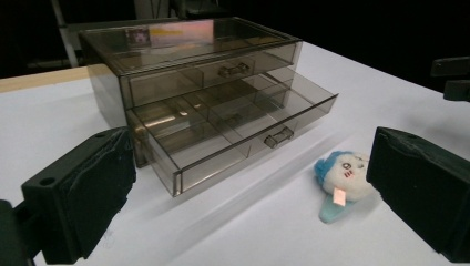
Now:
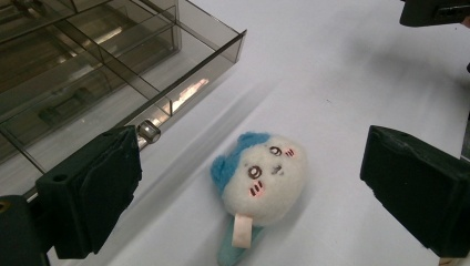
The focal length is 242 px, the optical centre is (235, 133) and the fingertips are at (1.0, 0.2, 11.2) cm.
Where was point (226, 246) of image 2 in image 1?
[326, 209]
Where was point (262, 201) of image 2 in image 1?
[353, 180]
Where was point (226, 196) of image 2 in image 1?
[328, 178]
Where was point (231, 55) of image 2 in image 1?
[324, 108]
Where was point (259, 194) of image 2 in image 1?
[351, 177]
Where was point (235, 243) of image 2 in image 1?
[335, 201]
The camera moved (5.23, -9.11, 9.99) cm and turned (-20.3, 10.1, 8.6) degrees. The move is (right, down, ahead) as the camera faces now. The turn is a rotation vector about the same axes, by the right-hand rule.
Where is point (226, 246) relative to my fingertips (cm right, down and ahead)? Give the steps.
In image 1: (326, 209)
Lens distortion: small
Corrected for the turn = (326, 209) rotated by (20.3, -10.1, -8.6) degrees = (281, 109)
Shift in y = 109 - 246 = -137 px
Pixels from centre = 109 - 133 = -24 px
Depth = (focal length * move down - pixels from centre * move ahead) / shift = (242 * (-9.11) - (-24) * 9.99) / (-137) = (-2204.62 - (-239.76)) / (-137) = -1964.86 / (-137) = 14.3 cm
Right of the camera = (x - centre x) * depth / focal length = (226 - 235) * 14.3 / 242 = -0.5 cm
Down from the camera = (y - centre y) * depth / focal length = (246 - 133) * 14.3 / 242 = 6.7 cm
From the fingertips = (right, down, depth) - fingertips = (-0.5, 6.7, 14.3) - (1.0, 0.2, 11.2) = (-1.5, 6.5, 3.1) cm
If I closed now, would that point be between the fingertips? no
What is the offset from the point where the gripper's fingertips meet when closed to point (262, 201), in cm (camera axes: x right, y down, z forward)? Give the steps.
In image 1: (353, 180)
Lens distortion: small
Corrected for the turn = (353, 180) rotated by (20.3, -10.1, -8.6) degrees = (303, 79)
Shift in y = 79 - 201 = -122 px
Pixels from centre = 79 - 133 = -54 px
Depth = (focal length * move down - pixels from centre * move ahead) / shift = (242 * (-9.11) - (-54) * 9.99) / (-122) = (-2204.62 - (-539.46)) / (-122) = -1665.16 / (-122) = 13.6 cm
Right of the camera = (x - centre x) * depth / focal length = (262 - 235) * 13.6 / 242 = 1.5 cm
Down from the camera = (y - centre y) * depth / focal length = (201 - 133) * 13.6 / 242 = 3.8 cm
From the fingertips = (right, down, depth) - fingertips = (1.5, 3.8, 13.6) - (1.0, 0.2, 11.2) = (0.5, 3.6, 2.4) cm
If I closed now, would that point be between the fingertips? no
